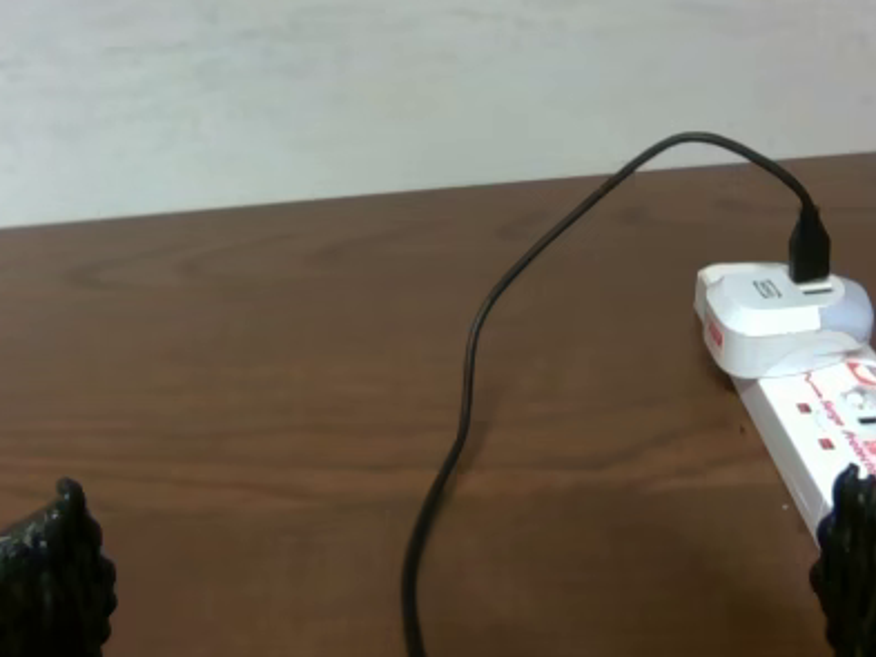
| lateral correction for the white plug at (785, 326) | Right. |
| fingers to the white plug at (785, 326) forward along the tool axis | 8.4 inches. |
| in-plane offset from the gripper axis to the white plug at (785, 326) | Right by 5.7 inches; down by 2.8 inches. |
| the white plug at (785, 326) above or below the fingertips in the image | Above. |
